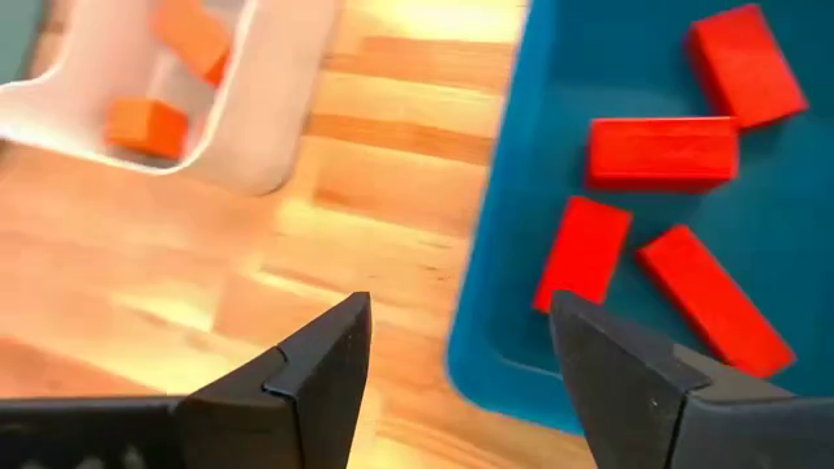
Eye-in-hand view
Query: How far forward until the jaws are level with the white bin at <114, 64>?
A: 305 mm
B: 196 mm
C: 477 mm
D: 744 mm
Result: B
Query: Report fingertip-to-orange-red block at <746, 73> range.
A: 1725 mm
B: 846 mm
C: 204 mm
D: 415 mm
Result: C
Query: Are my fingertips within 200 mm of the red bar at <727, 319>?
A: No
B: Yes
Result: B
Query: To center the gripper on the white bin at <114, 64>, go left or right?
A: left
B: right
Result: A
Query: What's the vertical misalignment between the gripper heading and the white bin at <114, 64>, seen in the wrist cam?
A: down: 65 mm
B: up: 65 mm
Result: B
